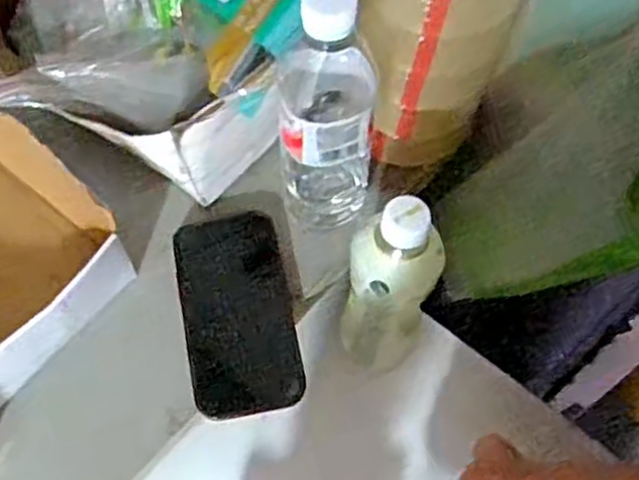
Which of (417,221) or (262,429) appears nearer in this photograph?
(417,221)

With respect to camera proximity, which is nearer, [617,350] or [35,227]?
[35,227]

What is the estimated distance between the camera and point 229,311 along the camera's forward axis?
0.568 meters

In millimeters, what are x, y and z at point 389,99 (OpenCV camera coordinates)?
(53, -108, 575)

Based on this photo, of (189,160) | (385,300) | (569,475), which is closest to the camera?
(569,475)

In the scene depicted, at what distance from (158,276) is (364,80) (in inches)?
8.93

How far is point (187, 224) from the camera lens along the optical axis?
1.977ft

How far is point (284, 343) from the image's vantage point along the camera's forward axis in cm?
55.8

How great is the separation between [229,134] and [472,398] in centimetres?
30.1

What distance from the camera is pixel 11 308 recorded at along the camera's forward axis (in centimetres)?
58.9

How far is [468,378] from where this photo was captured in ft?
2.098

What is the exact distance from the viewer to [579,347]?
0.800 meters

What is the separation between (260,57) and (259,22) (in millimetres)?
22

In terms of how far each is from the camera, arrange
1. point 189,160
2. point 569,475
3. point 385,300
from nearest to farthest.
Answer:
point 569,475
point 385,300
point 189,160

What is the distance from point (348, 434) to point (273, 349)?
0.115 m

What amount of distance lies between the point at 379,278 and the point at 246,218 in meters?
0.152

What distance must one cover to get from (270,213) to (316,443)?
0.195m

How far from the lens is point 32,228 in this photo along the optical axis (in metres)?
0.619

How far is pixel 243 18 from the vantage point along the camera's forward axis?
489mm

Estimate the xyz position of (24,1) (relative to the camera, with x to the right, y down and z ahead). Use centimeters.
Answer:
(-26.9, -21.7, 66.3)

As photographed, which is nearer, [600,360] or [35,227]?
[35,227]

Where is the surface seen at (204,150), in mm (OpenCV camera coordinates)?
(-90, -70, 570)

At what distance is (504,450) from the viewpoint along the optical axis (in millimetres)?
496
